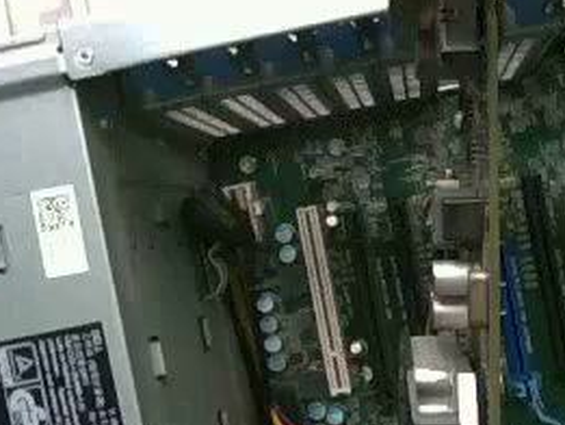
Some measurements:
Question: How far away from the viewer does the point at (x=165, y=48) sit in centimeters? Round it. Answer in JSON.
Answer: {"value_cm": 25}

Question: What is the depth value of the point at (x=124, y=131) in centimeters? Round it. Answer in JSON.
Answer: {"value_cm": 30}

Question: What distance separates the point at (x=308, y=421) from the camera in centimeters? Round it. Answer in JSON.
Answer: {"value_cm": 39}

Question: If I'm looking through this camera, how far away is the point at (x=447, y=113) in centimeters? Round it. Answer in JSON.
Answer: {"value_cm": 38}

